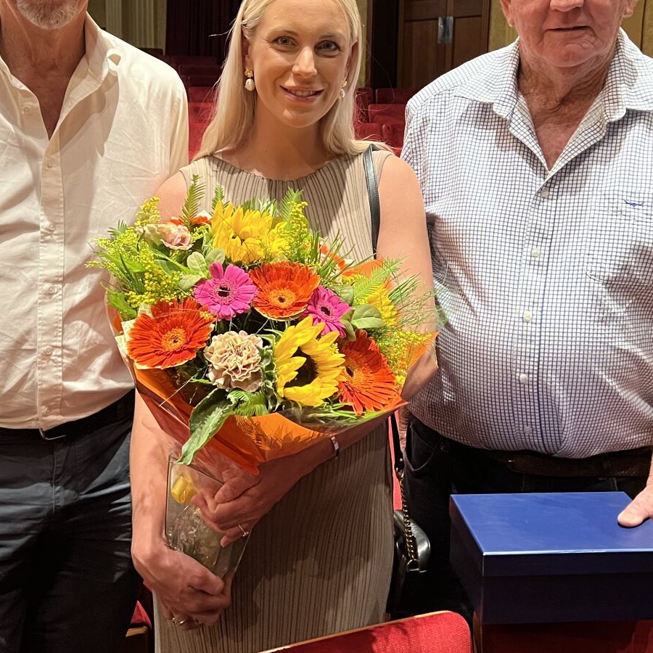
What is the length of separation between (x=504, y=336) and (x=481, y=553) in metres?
0.39

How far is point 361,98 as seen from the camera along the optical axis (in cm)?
586

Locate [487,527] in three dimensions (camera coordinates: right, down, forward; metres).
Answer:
(0.18, 0.23, 1.13)

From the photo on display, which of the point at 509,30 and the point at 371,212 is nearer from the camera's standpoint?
the point at 371,212

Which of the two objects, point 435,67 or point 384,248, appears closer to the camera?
point 384,248

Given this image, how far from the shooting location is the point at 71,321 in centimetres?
129

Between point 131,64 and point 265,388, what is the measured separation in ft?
2.29

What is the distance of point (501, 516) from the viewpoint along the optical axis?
3.81ft

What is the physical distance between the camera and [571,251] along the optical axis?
1.35 m

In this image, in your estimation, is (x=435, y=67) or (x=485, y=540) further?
(x=435, y=67)

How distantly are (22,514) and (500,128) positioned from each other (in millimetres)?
855

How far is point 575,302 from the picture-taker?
134cm

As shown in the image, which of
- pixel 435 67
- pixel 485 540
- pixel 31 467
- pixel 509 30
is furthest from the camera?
pixel 435 67

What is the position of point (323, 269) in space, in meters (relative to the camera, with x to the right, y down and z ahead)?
(0.00, -0.06, 0.94)

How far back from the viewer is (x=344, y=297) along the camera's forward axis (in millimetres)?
940

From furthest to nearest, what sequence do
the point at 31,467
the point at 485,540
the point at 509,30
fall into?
the point at 509,30
the point at 31,467
the point at 485,540

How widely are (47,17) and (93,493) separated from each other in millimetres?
636

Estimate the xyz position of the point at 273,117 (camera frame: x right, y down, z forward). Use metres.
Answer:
(-0.07, -0.27, 1.23)

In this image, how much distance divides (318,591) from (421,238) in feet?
1.50

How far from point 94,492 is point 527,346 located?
63 cm

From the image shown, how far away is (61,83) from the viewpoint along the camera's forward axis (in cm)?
132

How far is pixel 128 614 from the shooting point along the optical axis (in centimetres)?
143

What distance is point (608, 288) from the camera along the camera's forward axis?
134 centimetres
